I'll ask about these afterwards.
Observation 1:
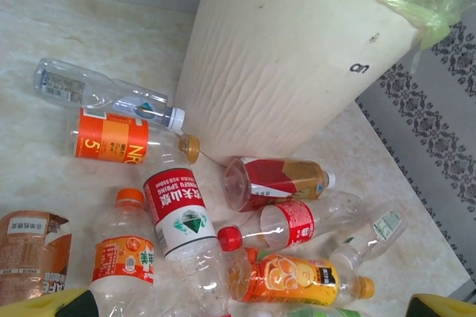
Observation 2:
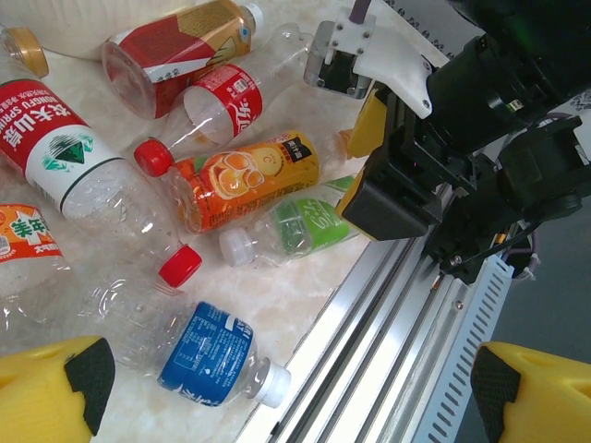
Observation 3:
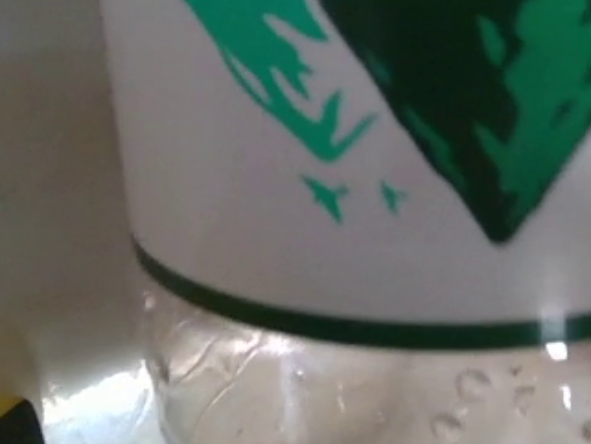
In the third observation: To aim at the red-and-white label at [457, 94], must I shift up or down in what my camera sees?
For the jaws to point directly at the red-and-white label at [457, 94], the camera frame direction is up.

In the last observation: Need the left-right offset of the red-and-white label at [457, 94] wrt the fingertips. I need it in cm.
The left-right offset of the red-and-white label at [457, 94] with respect to the end effector is 0.6 cm to the right.

